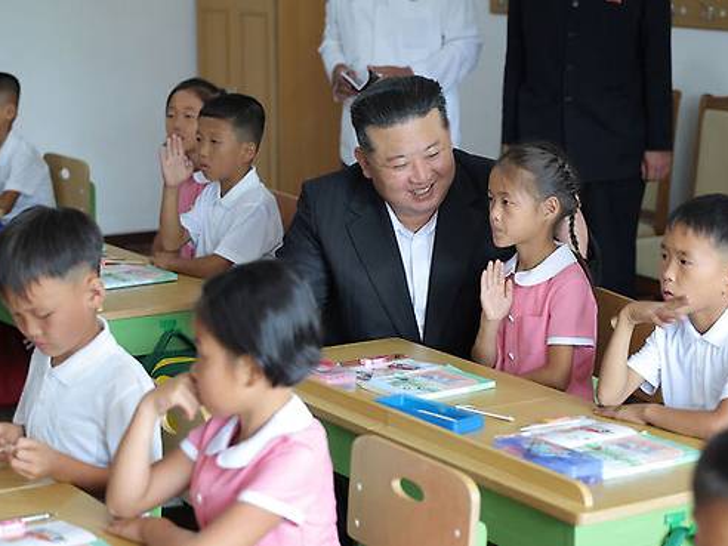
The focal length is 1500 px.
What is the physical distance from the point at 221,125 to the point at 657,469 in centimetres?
243

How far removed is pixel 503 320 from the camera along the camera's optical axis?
3274 millimetres

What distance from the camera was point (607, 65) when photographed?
194 inches

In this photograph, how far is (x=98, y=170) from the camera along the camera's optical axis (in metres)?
7.78

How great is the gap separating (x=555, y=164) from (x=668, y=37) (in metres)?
1.82

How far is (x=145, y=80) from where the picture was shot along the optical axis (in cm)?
781

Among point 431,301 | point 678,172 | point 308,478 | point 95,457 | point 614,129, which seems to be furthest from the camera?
point 678,172

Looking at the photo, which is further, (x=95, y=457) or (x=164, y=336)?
(x=164, y=336)

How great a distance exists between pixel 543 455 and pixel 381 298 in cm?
109

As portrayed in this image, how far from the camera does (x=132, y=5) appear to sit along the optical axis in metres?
7.68

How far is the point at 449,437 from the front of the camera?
2.52 meters

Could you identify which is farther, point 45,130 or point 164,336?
point 45,130

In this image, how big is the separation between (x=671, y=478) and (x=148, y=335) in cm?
170

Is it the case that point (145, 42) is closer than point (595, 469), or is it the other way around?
point (595, 469)

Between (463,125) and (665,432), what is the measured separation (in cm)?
430

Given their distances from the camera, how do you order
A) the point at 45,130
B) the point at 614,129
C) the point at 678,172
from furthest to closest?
the point at 45,130, the point at 678,172, the point at 614,129

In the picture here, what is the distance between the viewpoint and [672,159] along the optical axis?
554cm

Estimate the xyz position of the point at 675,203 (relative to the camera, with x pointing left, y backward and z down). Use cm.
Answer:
(-124, -598, -28)

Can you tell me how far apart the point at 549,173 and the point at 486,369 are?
47 centimetres

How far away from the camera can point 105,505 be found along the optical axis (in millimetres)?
2248

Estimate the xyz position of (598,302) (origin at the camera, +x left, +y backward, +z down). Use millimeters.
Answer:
(-522, -3344, 66)

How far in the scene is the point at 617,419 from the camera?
8.82 feet

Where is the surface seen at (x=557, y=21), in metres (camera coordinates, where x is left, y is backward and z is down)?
(-0.63, -4.94, -0.83)
